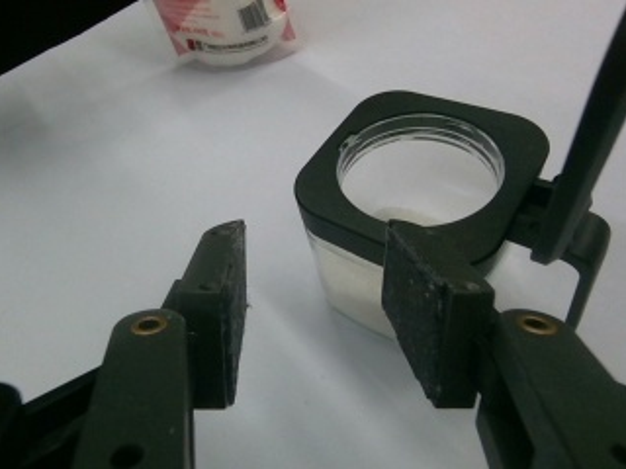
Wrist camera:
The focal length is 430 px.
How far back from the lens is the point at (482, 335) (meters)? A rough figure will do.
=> 0.08 meters
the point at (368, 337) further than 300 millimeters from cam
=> Nope
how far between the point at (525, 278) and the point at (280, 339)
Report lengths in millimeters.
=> 119 millimeters
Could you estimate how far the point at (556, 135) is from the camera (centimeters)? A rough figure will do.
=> 26 centimeters
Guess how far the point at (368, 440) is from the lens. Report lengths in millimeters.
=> 174 millimeters
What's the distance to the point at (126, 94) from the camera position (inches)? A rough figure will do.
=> 15 inches
